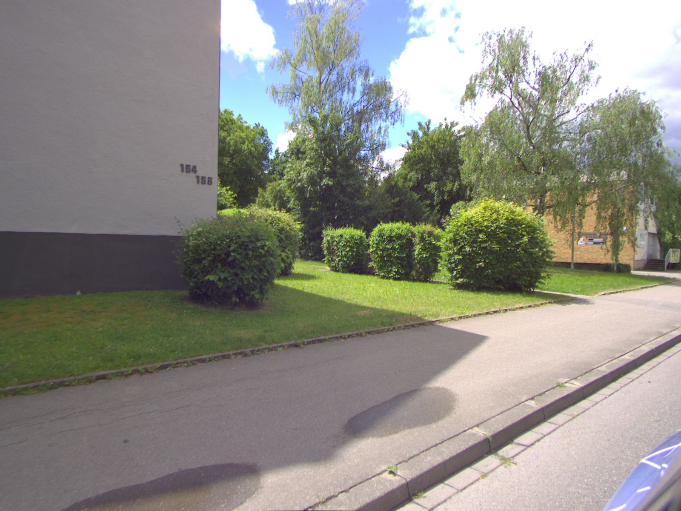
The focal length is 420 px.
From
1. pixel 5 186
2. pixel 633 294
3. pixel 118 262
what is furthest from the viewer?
pixel 633 294

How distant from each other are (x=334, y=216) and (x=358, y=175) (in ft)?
10.8

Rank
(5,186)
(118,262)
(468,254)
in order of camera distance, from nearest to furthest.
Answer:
(5,186) → (118,262) → (468,254)

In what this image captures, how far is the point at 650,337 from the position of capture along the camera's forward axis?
290 inches

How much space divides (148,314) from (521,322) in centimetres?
662

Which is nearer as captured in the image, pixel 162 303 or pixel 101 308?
pixel 101 308

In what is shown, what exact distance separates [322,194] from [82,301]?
21.3 meters

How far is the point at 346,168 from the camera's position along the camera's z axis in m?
26.2

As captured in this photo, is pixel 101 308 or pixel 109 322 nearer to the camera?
pixel 109 322

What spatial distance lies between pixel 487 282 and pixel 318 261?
522 inches

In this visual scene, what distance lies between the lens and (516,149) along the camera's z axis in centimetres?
2567

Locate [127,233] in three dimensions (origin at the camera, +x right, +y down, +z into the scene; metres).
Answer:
(-4.20, -0.43, 8.10)

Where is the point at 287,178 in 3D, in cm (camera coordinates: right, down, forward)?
(-330, -465, 2621)

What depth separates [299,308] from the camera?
7947 mm

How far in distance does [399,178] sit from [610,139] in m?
15.1

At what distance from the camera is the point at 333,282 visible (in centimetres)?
1253

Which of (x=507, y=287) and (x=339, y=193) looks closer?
(x=507, y=287)

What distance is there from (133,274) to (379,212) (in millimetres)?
19698

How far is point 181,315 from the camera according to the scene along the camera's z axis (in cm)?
635

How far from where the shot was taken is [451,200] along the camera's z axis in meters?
33.5

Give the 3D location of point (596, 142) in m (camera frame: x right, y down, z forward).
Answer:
(13.10, -5.59, 22.42)

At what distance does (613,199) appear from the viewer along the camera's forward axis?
22.9 metres

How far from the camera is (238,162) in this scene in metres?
37.8
